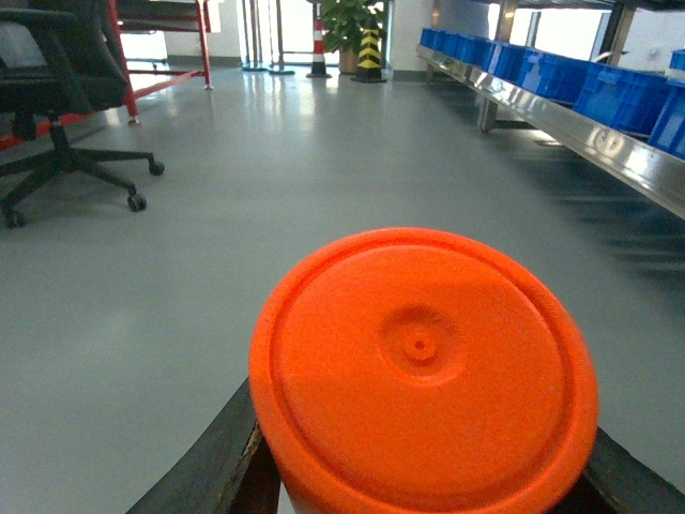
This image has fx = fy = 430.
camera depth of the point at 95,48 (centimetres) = 138.4
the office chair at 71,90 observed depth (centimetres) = 131.0
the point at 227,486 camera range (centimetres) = 6.0
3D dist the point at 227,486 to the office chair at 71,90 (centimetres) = 160.4
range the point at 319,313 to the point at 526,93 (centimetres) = 189.9
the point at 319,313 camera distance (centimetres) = 6.6
